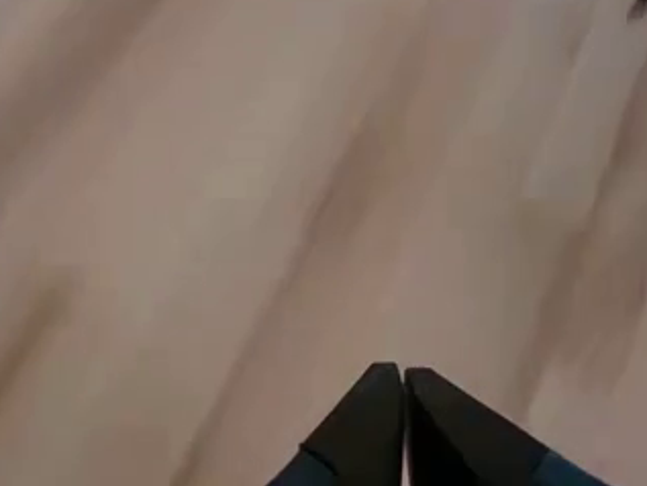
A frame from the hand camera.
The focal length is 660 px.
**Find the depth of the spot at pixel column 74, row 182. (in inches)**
About 10.9 in.

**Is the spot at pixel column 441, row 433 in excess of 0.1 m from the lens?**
No.

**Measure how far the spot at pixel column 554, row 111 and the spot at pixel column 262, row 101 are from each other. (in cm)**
About 16.9 cm.

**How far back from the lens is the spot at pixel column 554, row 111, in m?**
About 0.374 m.

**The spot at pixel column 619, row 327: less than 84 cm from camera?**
Yes.

